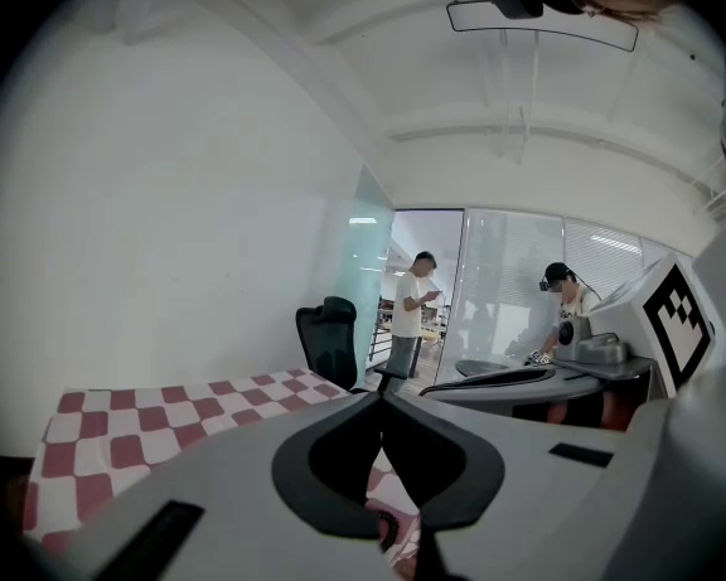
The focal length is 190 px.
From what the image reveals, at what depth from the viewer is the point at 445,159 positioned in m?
2.089

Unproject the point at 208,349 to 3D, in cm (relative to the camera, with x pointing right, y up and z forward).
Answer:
(-86.9, -32.0, 88.8)

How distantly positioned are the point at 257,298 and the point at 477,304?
1.990 m

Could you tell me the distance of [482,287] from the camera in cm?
179.5

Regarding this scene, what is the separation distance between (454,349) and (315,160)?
2193 mm

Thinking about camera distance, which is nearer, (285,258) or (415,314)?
(285,258)

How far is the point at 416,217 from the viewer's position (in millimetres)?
2353

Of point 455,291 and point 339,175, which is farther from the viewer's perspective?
point 455,291

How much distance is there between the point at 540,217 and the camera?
1.524m

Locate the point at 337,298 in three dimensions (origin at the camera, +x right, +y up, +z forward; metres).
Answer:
(-0.165, -0.048, 1.205)

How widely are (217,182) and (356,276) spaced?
1.418 meters

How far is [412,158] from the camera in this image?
231.4cm

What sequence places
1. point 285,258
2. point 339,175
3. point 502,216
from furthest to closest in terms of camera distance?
point 502,216 → point 339,175 → point 285,258

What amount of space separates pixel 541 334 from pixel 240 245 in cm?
263.7

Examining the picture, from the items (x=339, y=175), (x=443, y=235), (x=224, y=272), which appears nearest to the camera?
(x=224, y=272)

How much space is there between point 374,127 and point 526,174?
6.579ft

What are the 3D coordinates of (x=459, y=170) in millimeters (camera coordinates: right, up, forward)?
(1176, 1520, 1991)

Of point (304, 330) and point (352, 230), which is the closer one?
point (304, 330)

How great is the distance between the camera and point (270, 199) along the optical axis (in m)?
1.089

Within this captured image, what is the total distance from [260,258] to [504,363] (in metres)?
2.358

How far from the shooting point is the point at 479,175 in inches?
73.51

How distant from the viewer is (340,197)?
1600mm

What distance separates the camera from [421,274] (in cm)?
188.8
